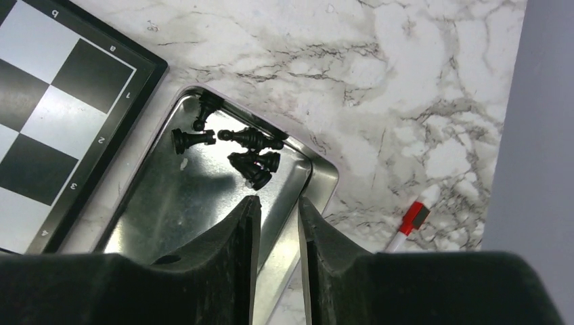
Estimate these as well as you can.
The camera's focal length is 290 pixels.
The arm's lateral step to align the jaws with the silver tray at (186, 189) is 68 millimeters to the left.
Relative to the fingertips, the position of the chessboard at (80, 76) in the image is higher.
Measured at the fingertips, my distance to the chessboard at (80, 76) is 137 millimeters.
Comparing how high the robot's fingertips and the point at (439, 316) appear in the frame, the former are higher.
